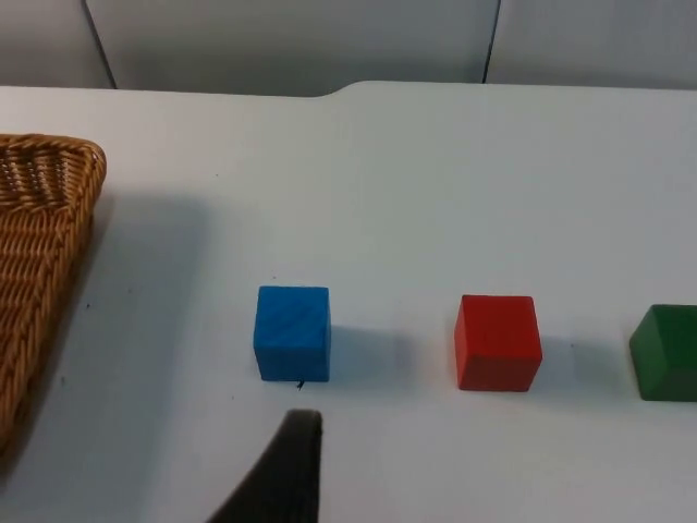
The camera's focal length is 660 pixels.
Prompt: How wide should I open the fingers to get around the red cube at [497, 343], in m? Tell me briefly.
Response: The red cube at [497, 343] measures 0.058 m across.

Prompt: Estimate the distance from the camera to the red cube at [497, 343]. Give it in m. Answer in a sentence.
Response: As far as I can tell, the red cube at [497, 343] is 0.417 m from the camera.

Prompt: More than 0.03 m wide: is that true of the blue cube at [292, 332]? Reply YES or NO.
Response: YES

